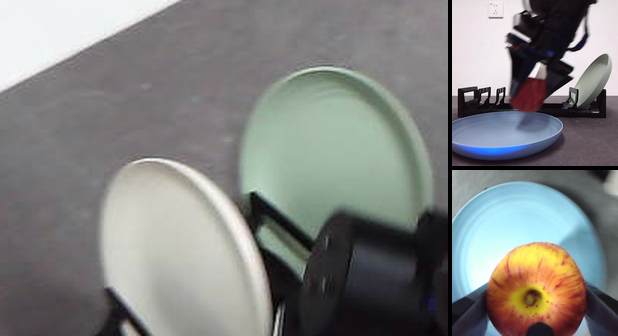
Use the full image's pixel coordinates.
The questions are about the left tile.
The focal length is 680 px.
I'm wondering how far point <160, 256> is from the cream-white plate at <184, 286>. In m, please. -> 0.035 m
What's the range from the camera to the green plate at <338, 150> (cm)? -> 61.5 cm
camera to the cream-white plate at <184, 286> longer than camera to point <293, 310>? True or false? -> True
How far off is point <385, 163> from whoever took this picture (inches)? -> 23.0 in
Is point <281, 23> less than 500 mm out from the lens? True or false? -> False
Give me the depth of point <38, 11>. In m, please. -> 0.881 m
